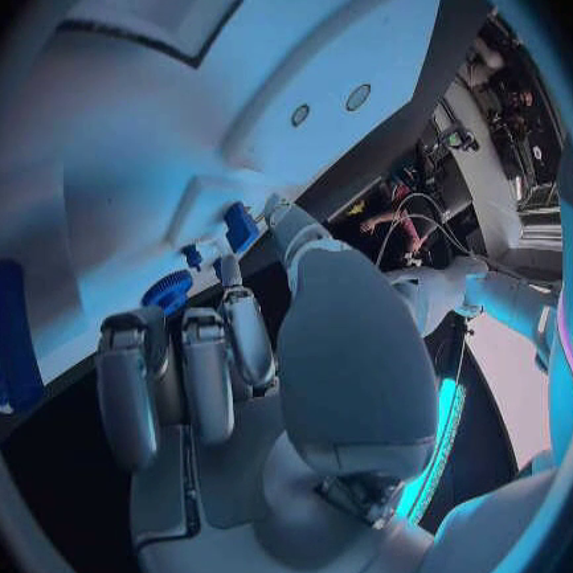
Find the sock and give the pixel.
not in the image

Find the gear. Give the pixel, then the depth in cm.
(168, 293), 16.0 centimeters

